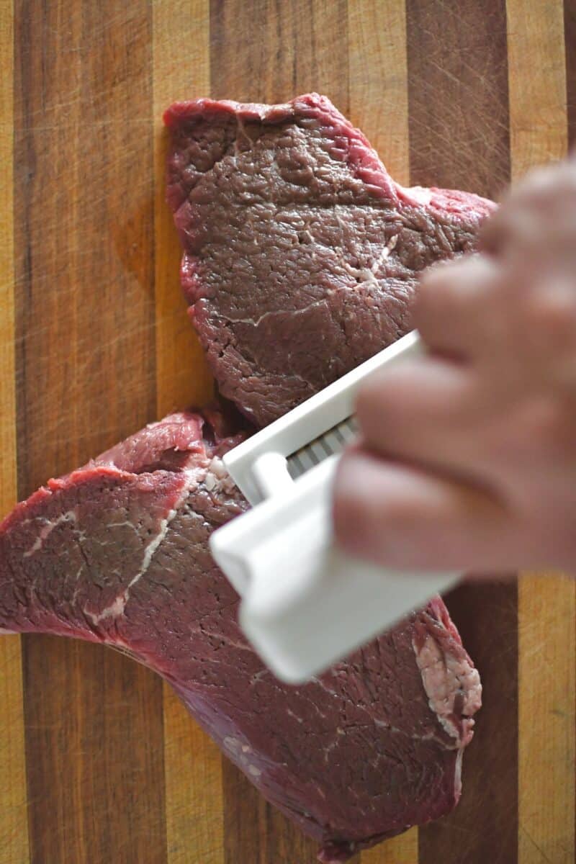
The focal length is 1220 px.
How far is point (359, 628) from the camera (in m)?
0.423
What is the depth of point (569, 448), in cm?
37.4
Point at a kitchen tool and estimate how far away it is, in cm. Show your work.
Pixel: (300, 541)
Edge pixels: (306, 679), (316, 394)
Size in the image = √((316 - 306)² + (679 - 394)²) = 285 px
Real size ≈ 10.0 cm
Distance = focal length × real size / size in the image = 1220 × 10.0 / 285 = 42.8 cm
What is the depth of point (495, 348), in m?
0.381
